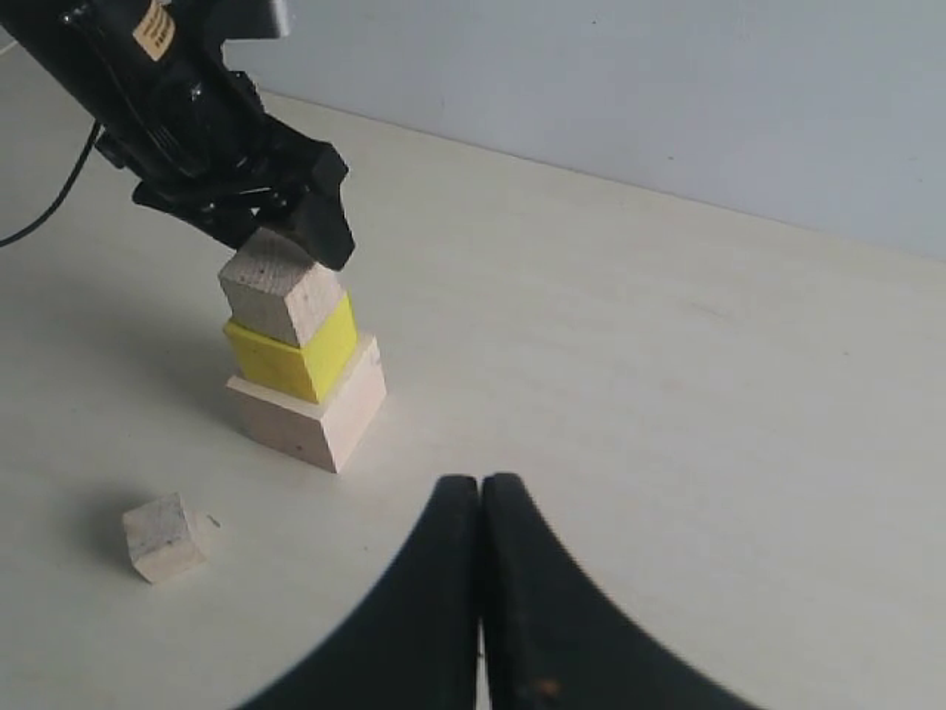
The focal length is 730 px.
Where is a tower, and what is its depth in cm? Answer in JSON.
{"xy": [303, 363], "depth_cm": 46.7}
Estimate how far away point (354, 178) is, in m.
0.783
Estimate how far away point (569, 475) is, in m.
0.559
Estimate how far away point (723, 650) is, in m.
0.479
